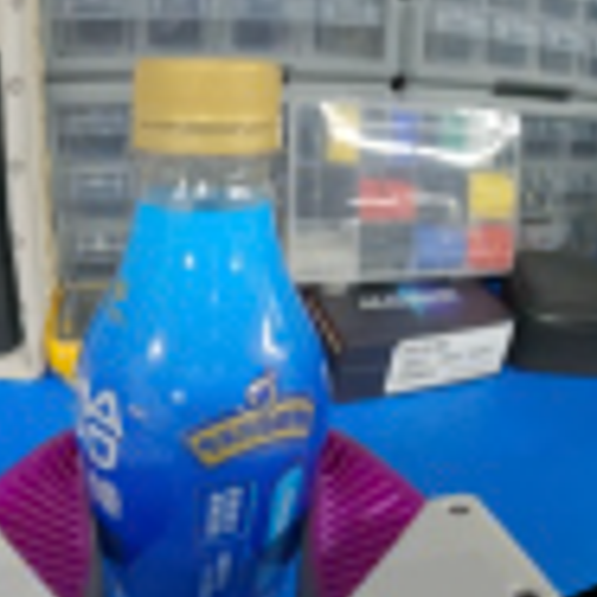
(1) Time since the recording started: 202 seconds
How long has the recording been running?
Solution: 202 seconds
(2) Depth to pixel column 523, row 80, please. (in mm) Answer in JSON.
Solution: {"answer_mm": 455}
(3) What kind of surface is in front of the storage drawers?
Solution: A bright blue tabletop
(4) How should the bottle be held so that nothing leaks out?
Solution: Upright, with the cap closed
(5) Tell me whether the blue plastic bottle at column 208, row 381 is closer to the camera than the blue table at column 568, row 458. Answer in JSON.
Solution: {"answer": true}
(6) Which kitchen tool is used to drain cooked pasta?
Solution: A colander
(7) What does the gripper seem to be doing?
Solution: It seems to be grasping a bottle between its purple fingers.
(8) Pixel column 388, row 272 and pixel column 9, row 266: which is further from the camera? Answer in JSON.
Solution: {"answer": "pixel column 388, row 272"}
